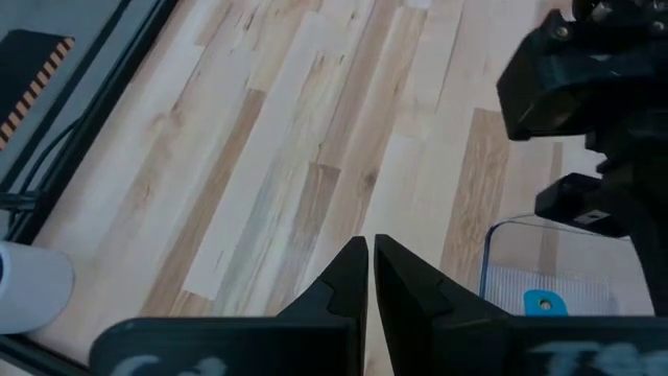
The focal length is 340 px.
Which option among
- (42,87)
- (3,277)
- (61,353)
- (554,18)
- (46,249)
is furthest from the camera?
(42,87)

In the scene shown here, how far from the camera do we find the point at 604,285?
31.5 cm

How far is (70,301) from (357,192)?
363 mm

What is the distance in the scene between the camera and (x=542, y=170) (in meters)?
0.363

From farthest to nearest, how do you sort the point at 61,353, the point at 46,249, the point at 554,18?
the point at 46,249 > the point at 61,353 > the point at 554,18

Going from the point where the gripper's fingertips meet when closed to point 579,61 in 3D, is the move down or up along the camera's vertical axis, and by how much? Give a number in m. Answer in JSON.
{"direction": "up", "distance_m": 0.073}

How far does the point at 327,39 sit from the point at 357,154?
0.188 meters

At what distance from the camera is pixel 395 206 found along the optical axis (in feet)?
1.231

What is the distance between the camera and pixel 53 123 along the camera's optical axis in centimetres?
170.6

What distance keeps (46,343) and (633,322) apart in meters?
0.526

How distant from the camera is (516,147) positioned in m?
0.376

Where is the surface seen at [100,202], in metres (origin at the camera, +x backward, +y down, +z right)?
(-0.438, 0.014, -0.310)

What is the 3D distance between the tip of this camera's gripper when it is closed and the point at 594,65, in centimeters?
12.4

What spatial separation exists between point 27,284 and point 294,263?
0.283 meters

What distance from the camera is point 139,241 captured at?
409 millimetres

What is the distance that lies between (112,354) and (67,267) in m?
0.482

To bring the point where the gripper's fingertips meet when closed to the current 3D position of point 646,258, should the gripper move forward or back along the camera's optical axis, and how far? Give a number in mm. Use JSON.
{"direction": "forward", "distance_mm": 29}

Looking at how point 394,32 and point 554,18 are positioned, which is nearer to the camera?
point 554,18

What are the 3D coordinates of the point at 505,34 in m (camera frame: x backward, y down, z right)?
(-0.431, -0.202, 0.217)

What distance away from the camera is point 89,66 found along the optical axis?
1.820 meters

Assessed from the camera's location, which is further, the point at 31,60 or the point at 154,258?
the point at 31,60

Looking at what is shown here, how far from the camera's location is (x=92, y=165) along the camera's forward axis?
0.461 meters

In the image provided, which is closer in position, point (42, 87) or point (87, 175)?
point (87, 175)

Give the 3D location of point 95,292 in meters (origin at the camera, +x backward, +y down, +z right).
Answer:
(-0.395, 0.119, -0.285)

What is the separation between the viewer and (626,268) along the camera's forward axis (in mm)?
317

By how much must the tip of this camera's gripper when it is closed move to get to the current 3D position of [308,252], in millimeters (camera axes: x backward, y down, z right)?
(-263, 47, -42)

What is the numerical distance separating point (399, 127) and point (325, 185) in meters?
0.113
